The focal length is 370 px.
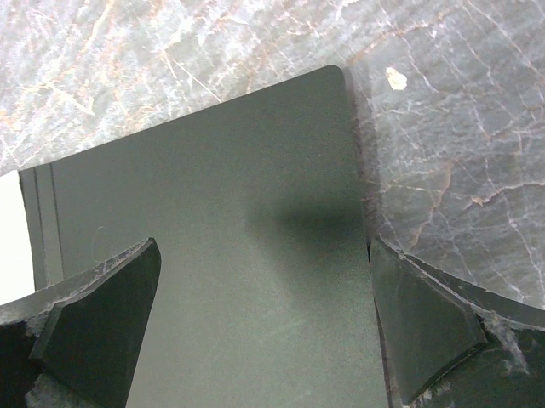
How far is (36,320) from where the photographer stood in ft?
0.227

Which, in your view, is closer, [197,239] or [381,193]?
[381,193]

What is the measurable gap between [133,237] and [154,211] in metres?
0.027

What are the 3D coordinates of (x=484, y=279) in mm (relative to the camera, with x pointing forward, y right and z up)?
(137, 78, -28)

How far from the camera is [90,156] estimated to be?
251 mm

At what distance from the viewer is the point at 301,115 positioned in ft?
0.558

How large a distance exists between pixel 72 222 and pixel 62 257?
0.031 m

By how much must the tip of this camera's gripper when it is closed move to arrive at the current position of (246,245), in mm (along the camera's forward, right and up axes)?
(38, -9, -4)

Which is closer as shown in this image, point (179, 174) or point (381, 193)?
point (381, 193)

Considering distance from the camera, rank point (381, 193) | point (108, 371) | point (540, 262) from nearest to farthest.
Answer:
1. point (108, 371)
2. point (540, 262)
3. point (381, 193)

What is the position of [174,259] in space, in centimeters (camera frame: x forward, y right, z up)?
(21.3, -5.7, -3.2)

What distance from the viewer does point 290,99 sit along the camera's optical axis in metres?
0.172

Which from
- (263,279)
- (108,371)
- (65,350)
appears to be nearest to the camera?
(65,350)

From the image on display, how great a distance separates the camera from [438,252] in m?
0.144

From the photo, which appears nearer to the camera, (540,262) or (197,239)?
(540,262)

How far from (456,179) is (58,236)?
270 millimetres

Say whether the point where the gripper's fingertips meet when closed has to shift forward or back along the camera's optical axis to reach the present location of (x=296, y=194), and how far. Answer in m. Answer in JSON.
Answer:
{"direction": "forward", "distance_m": 0.023}

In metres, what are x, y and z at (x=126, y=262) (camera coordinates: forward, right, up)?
(0.113, -0.045, -0.018)

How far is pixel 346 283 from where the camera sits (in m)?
0.161

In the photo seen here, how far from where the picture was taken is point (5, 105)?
0.308m

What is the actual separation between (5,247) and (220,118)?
0.821 feet

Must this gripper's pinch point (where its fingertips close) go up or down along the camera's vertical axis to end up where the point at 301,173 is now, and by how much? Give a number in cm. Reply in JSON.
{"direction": "up", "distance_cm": 3.1}

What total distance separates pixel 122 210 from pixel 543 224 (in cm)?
22.0

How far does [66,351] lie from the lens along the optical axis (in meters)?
0.079

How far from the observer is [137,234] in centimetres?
22.9

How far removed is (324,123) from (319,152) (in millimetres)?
13

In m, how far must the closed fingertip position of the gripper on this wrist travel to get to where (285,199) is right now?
0.034
